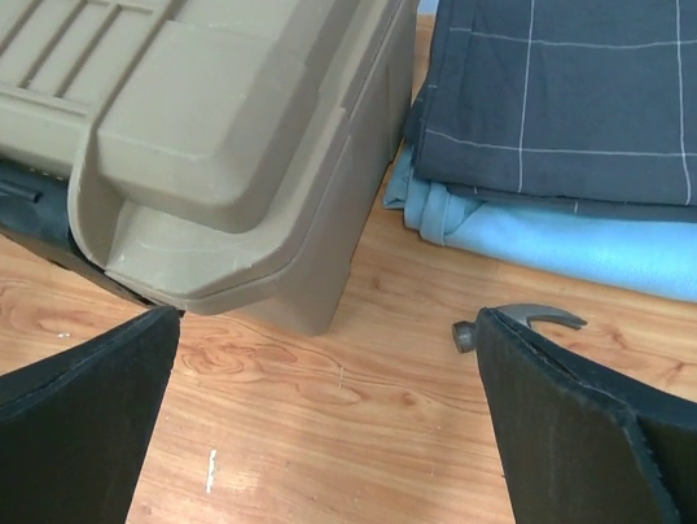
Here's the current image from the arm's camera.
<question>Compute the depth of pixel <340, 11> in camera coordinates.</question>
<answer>20.0 cm.</answer>
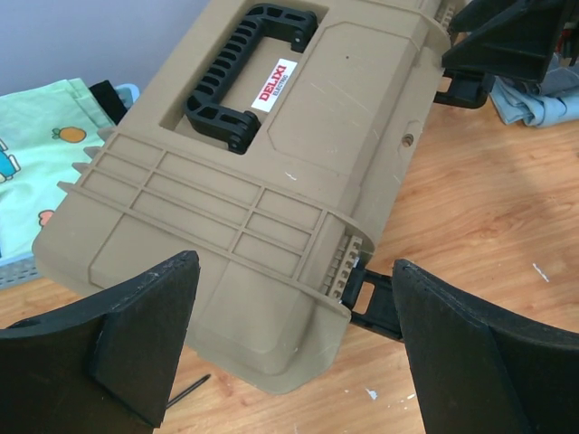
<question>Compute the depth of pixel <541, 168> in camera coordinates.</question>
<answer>48.4 cm.</answer>
